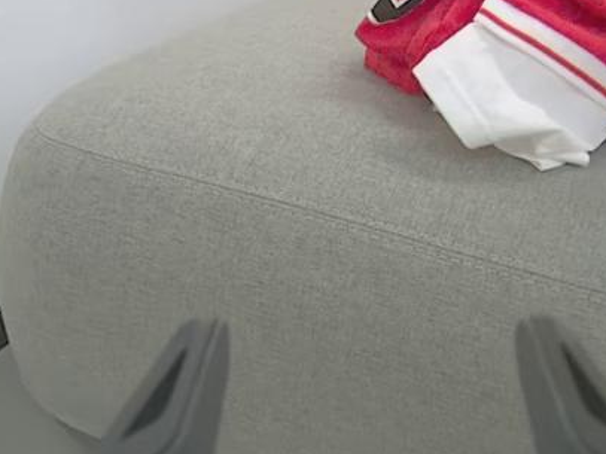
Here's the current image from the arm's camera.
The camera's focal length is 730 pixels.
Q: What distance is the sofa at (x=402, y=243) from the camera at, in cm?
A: 36.3 cm
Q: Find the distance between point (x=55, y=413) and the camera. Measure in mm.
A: 519 mm
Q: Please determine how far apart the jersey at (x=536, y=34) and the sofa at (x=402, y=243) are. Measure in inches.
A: 5.0 in
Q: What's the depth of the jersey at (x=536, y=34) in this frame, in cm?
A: 36.1 cm
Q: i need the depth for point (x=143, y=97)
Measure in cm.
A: 46.0 cm
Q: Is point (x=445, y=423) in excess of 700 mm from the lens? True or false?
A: False
